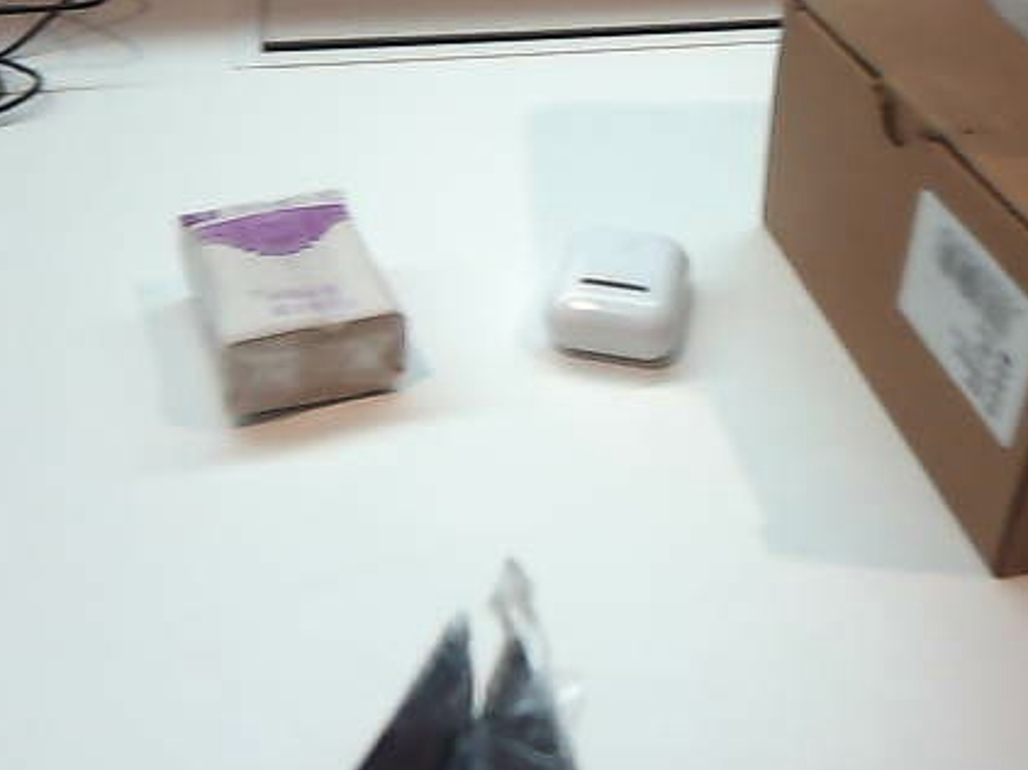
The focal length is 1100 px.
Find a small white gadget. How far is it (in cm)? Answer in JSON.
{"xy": [619, 296], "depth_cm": 33.4}
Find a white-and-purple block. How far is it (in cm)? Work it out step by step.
Pixel: (286, 300)
Edge pixels: (203, 323), (384, 282)
Size in pixels = √((384 − 203)² + (323 − 282)²) = 186 px
Actual size ≈ 5.2 cm
Depth = focal length × actual size ÷ size in pixels = 1100 × 5.2 ÷ 186 = 30.8 cm
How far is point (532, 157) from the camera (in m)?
0.451
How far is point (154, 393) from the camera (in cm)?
32.5
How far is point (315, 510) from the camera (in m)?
0.290
